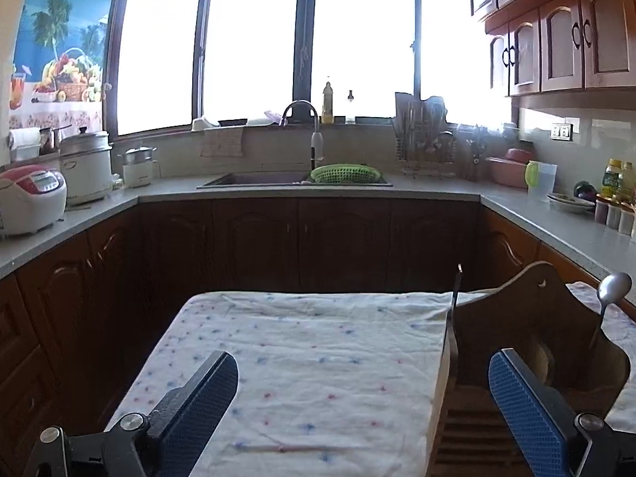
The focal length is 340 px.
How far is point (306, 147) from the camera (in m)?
1.654
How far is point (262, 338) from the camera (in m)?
0.439
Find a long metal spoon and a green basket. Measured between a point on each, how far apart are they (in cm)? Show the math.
Long metal spoon: at (613, 286), depth ~ 22.7 cm
Green basket: at (329, 173), depth ~ 133.6 cm
Offset across the image ~ 50.7 cm
Depth offset = 133.6 - 22.7 = 110.9 cm
Distance = sqrt(offset across the image**2 + depth offset**2) = sqrt(50.7**2 + 110.9**2) = 121.9 cm
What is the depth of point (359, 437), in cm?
29.1
